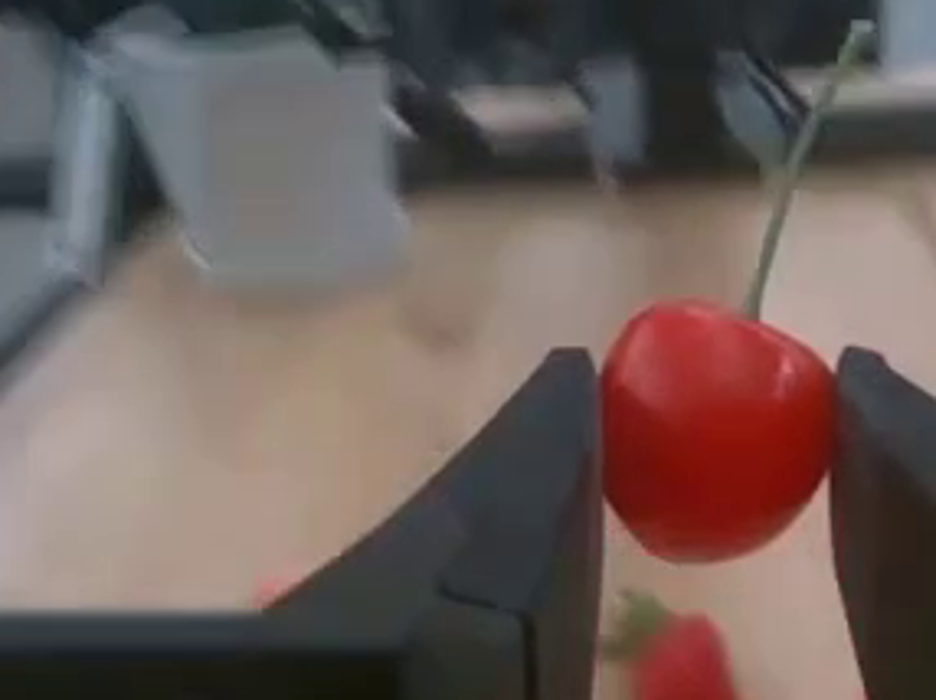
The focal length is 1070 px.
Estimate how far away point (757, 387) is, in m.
0.100
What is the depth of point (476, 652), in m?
0.054
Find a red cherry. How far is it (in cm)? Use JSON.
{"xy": [708, 430], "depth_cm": 9.8}
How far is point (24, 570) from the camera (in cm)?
39.5
